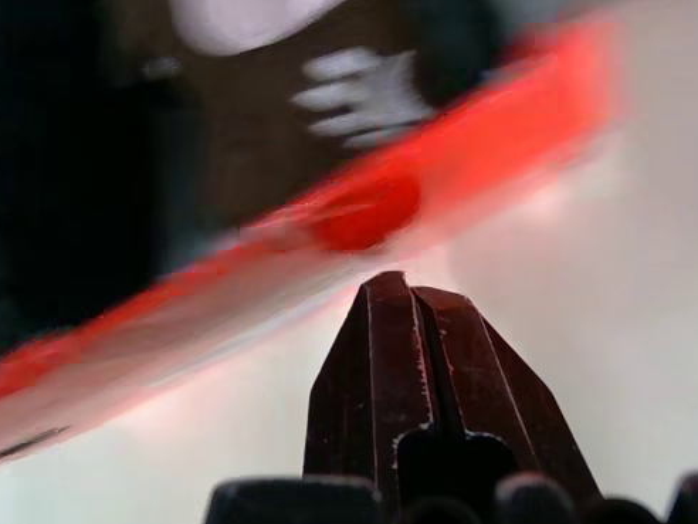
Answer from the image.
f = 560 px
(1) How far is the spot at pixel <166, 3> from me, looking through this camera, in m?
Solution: 0.170 m
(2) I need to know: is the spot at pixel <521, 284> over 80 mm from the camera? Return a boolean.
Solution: true
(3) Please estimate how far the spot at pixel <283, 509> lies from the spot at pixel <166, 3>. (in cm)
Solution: 16.3 cm
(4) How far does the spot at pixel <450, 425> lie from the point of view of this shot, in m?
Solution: 0.064 m
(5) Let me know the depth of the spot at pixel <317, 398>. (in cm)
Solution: 7.2 cm
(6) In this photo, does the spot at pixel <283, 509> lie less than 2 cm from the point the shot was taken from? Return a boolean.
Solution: false
